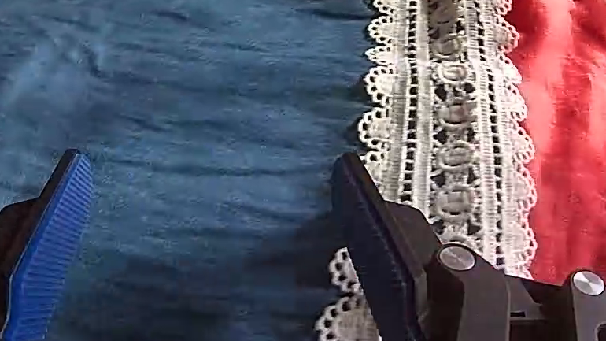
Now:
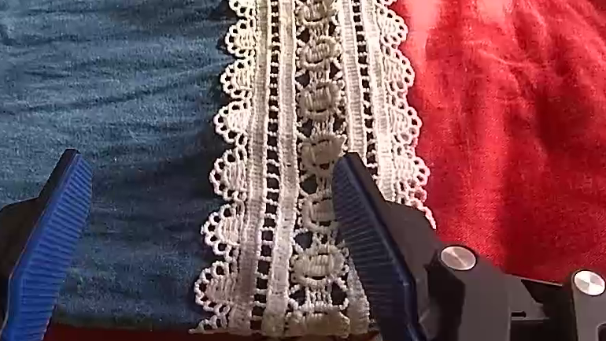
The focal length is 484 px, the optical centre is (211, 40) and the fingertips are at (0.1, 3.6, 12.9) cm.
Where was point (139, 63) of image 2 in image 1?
[258, 135]
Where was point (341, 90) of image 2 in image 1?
[477, 198]
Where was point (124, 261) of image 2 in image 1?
out of view
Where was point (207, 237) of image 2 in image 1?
[322, 334]
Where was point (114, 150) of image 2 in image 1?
[223, 231]
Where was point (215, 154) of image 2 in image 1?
[336, 244]
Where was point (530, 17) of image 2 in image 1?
out of view
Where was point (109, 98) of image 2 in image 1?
[221, 169]
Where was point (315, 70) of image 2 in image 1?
[452, 173]
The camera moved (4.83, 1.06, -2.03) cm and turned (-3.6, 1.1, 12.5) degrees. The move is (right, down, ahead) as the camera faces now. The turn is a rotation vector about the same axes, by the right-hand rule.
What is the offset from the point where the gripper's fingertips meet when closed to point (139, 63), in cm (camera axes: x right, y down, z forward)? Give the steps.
In image 1: (258, 135)
Lens distortion: small
With the camera's turn undone = (258, 135) rotated by (3.6, -1.1, -12.5) degrees = (264, 93)
Parallax in x = 264 - 139 = 125 px
Pixels from centre = 264 - 211 = 53 px
Depth = (focal length · move right - pixels from centre · move ahead) / parallax = (484 · 4.83 - 53 · (-2.03)) / 125 = (2337.72 - (-107.59)) / 125 = 2445.31 / 125 = 19.6 cm
Right of the camera = (x - centre x) · depth / focal length = (139 - 211) · 19.6 / 484 = -2.9 cm
Down from the camera = (y - centre y) · depth / focal length = (63 - 40) · 19.6 / 484 = 0.9 cm
From the fingertips = (right, down, depth) - fingertips = (-2.9, 0.9, 19.6) - (0.1, 3.6, 12.9) = (-3.0, -2.7, 6.7) cm
If I closed now, would that point be between the fingertips? no
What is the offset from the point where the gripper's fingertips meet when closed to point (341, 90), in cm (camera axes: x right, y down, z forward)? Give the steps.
In image 1: (477, 198)
Lens distortion: too large to triangulate
Depth by eye ≈ 15.2 cm
Right of the camera = (x - centre x) · depth / focal length = (341 - 211) · 15.2 / 484 = 4.1 cm
Down from the camera = (y - centre y) · depth / focal length = (90 - 40) · 15.2 / 484 = 1.6 cm
From the fingertips = (right, down, depth) - fingertips = (4.1, 1.6, 15.2) - (0.1, 3.6, 12.9) = (4.0, -2.0, 2.3) cm
If I closed now, would that point be between the fingertips? no
